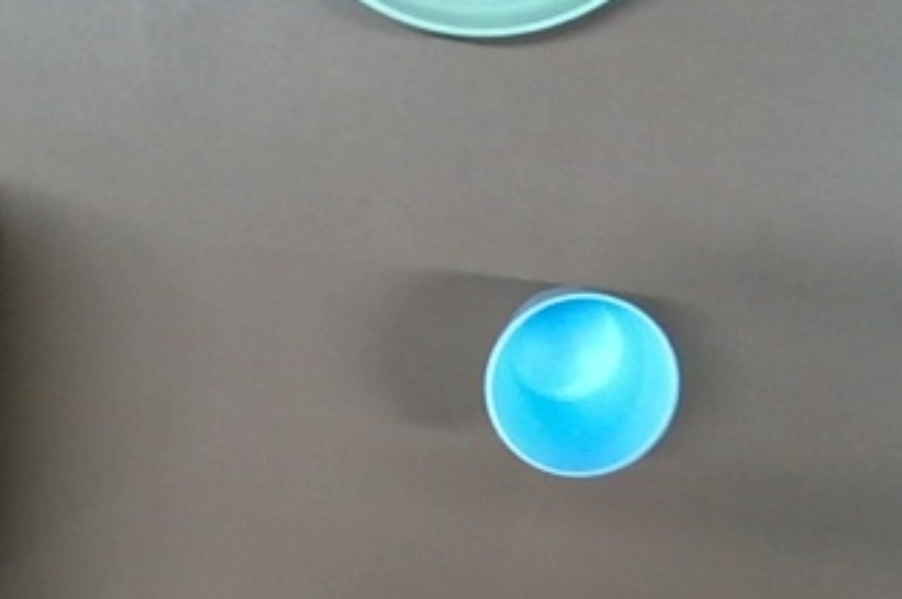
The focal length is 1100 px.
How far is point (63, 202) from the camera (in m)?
0.521
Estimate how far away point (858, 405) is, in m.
0.523
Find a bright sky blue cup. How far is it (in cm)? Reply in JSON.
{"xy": [583, 371], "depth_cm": 52.3}
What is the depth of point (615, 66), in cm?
48.7
